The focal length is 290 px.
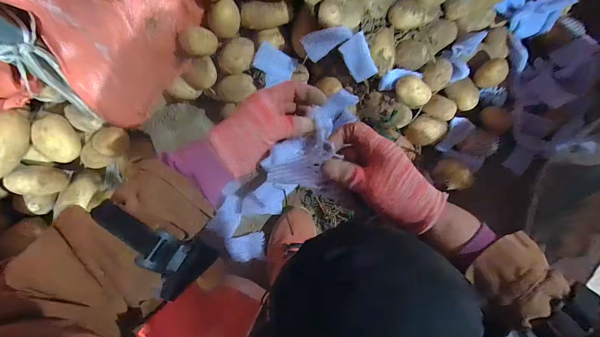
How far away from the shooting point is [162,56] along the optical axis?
1.733 feet

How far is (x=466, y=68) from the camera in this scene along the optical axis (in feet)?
1.968

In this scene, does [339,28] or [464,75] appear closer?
[339,28]

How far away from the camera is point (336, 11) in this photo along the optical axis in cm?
52.7

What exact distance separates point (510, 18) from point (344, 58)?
0.450 meters

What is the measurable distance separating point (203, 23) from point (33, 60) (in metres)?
0.259

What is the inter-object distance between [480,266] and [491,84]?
0.517 meters

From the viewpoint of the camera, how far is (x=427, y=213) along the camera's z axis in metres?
0.276

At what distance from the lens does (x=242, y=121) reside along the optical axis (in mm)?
302

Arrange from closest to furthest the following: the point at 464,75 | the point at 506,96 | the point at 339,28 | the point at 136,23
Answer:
the point at 136,23 → the point at 339,28 → the point at 464,75 → the point at 506,96

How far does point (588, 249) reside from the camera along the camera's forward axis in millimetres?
588

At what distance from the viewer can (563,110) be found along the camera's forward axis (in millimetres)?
654

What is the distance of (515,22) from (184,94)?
0.782m

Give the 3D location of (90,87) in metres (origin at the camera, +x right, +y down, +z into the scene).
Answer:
(-0.357, -0.139, 0.492)

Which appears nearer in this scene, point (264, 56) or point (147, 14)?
point (147, 14)

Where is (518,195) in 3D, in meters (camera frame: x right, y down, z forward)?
(0.452, 0.056, 0.597)

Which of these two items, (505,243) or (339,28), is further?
(339,28)

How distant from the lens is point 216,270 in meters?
0.608

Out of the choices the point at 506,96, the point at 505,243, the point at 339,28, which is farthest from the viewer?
the point at 506,96

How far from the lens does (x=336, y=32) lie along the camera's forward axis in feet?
1.808

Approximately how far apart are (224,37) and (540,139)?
29.53 inches

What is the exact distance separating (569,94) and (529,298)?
678mm

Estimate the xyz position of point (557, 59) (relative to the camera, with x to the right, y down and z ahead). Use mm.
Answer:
(637, -270, 714)
